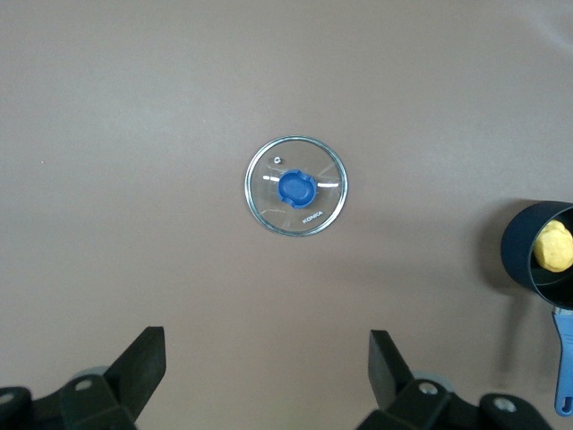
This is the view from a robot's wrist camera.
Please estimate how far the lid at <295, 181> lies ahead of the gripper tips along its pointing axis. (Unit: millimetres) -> 382 millimetres
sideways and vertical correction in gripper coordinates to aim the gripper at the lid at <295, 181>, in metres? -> 0.020 metres to the right, 0.087 metres up
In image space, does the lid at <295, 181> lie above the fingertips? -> yes
